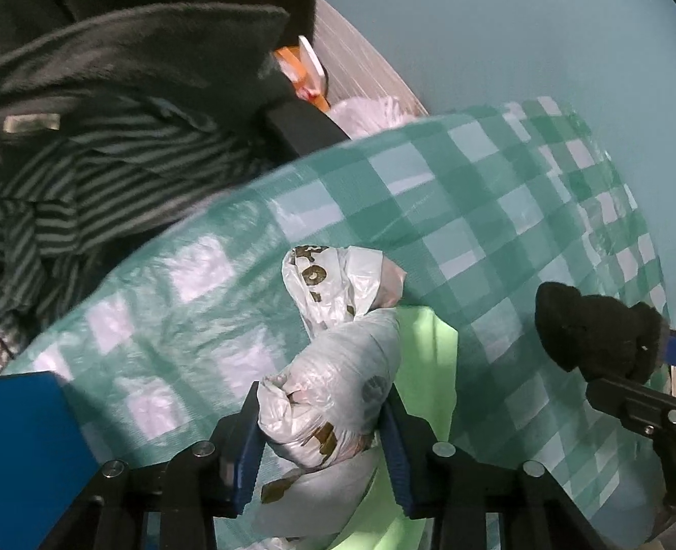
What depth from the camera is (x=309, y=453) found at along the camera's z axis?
8.7 centimetres

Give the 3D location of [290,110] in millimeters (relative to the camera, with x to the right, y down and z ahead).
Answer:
(-45, -168, 282)

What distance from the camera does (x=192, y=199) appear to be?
1.163ft

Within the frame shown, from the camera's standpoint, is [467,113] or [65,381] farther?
[467,113]

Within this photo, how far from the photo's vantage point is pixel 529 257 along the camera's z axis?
0.194 meters

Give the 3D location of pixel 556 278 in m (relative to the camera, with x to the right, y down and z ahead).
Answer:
(0.166, -0.002, 0.195)

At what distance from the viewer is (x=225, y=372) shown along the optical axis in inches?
6.22

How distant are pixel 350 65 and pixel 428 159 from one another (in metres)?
0.711

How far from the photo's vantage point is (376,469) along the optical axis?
3.90 inches

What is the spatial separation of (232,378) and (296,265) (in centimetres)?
8.2

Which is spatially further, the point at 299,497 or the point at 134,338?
the point at 134,338

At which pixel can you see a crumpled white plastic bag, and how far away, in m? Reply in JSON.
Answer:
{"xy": [339, 373], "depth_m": 0.092}

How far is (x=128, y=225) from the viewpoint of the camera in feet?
1.046

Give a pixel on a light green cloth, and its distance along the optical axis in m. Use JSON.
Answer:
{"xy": [430, 368], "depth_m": 0.132}

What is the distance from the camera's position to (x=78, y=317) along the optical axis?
151 millimetres

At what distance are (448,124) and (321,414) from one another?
0.217m

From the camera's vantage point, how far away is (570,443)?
0.172 meters

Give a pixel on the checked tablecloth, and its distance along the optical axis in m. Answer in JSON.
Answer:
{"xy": [476, 195], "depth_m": 0.198}

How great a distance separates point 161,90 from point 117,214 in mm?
175

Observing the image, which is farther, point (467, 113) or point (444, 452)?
point (467, 113)
